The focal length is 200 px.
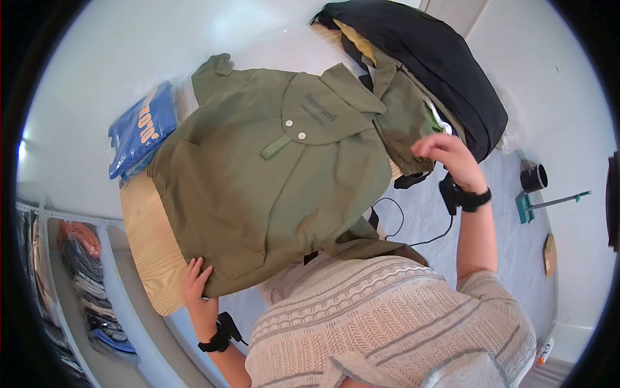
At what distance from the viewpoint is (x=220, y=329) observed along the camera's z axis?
0.306 metres

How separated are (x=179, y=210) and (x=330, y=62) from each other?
506mm

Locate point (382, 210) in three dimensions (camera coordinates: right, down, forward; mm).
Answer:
(357, 52, 1114)

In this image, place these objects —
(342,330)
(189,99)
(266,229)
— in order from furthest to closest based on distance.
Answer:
(189,99), (266,229), (342,330)

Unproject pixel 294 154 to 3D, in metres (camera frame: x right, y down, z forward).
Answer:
(-0.051, -0.092, 0.376)

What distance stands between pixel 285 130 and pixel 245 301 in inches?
36.72

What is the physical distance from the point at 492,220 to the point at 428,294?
0.217 m

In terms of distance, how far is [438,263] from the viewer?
1.054m

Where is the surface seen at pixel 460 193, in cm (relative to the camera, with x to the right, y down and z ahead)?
(25.1, -1.4, 29.2)

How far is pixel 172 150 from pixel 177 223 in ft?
0.566

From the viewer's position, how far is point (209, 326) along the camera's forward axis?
10.63 inches

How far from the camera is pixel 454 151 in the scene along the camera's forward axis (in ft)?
0.852

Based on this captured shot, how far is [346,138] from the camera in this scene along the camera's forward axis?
0.363 meters

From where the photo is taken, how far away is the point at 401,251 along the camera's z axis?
35.5cm

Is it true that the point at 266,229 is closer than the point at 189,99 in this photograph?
Yes

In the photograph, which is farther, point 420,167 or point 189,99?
point 189,99

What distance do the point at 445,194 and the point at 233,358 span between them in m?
0.504

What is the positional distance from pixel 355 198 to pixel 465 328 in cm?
25.7

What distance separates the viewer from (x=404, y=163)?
366 mm

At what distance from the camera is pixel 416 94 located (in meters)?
0.358

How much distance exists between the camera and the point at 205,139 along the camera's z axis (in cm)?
37.2

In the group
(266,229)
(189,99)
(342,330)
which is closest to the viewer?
(342,330)

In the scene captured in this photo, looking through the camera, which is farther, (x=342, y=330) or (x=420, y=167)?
(x=420, y=167)
